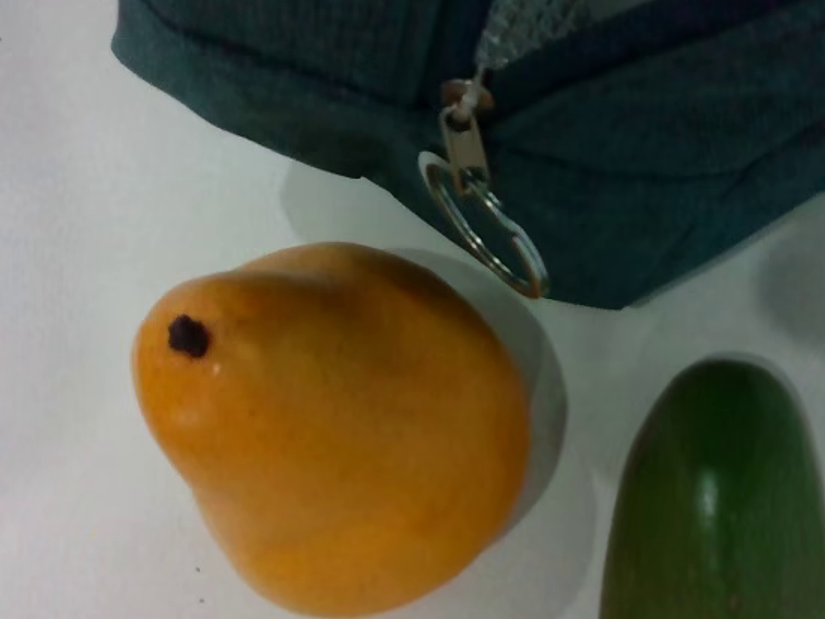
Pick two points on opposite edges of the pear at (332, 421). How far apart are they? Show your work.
True span ≈ 7.1 cm
Opposite edges: (197, 502), (489, 328)
Apparent span = sqrt((489 - 197)^2 + (502 - 328)^2) = 340 px
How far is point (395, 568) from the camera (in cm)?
17.5
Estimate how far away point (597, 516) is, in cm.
22.2
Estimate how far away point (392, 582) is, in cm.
17.7
